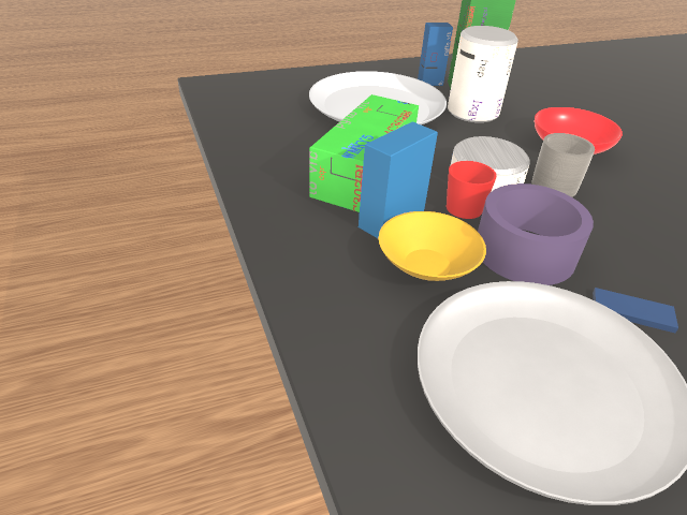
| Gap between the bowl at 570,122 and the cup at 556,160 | 3.2cm |
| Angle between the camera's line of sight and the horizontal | 39° |
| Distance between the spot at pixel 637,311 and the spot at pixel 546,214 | 12.4cm |
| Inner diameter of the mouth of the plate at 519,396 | 18.7cm |
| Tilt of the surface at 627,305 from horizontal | 0° |
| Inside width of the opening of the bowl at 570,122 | 10.3cm |
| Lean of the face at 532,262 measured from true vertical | 0° |
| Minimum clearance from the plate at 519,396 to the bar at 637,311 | 1.3cm |
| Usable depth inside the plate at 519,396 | 1.6cm |
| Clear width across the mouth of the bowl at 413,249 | 9.2cm |
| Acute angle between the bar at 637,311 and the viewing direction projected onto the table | 73° |
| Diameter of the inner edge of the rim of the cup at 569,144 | 4.6cm |
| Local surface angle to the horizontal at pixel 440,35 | 90° |
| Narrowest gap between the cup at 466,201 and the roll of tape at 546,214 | 1.4cm |
